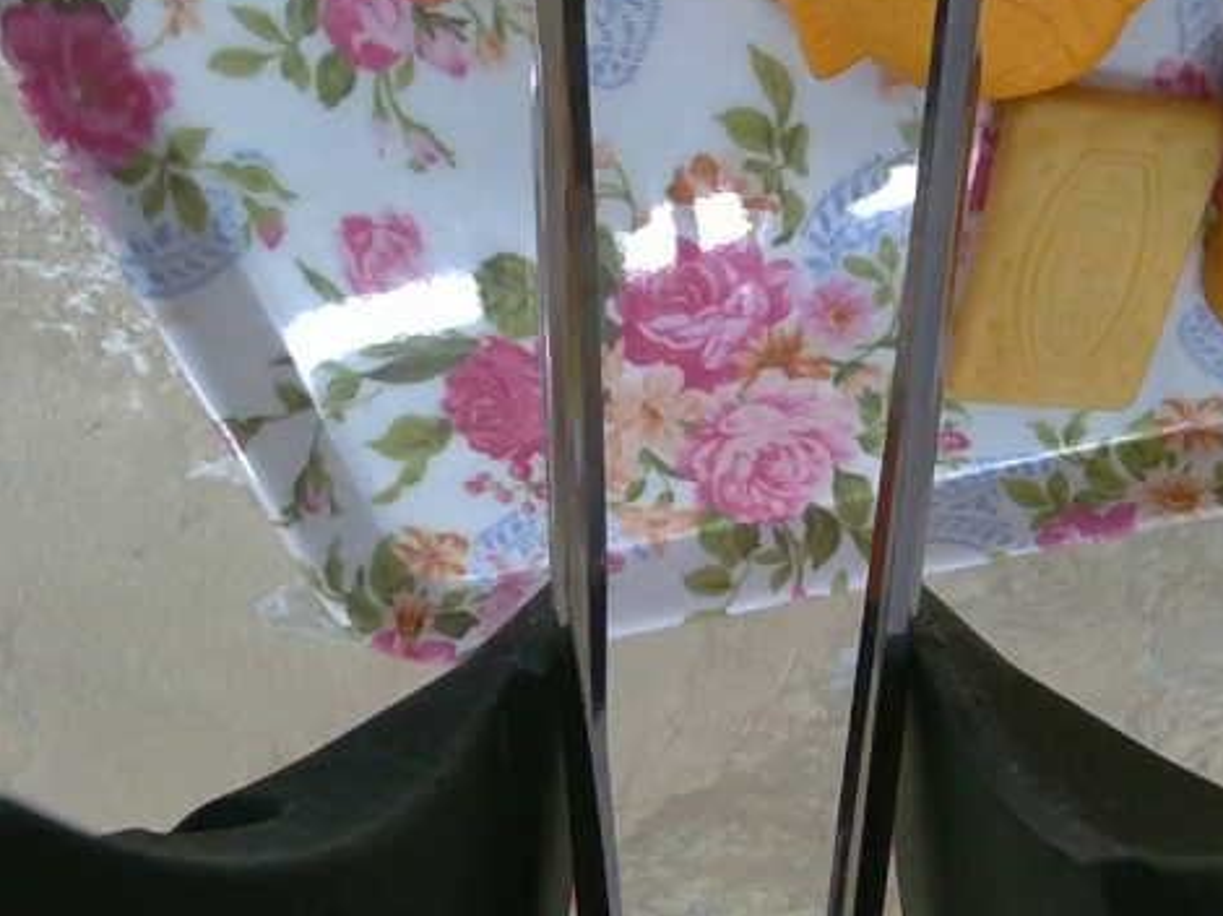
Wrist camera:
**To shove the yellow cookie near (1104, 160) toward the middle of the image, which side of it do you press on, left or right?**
right

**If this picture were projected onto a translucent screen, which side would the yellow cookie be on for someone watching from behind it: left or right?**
left

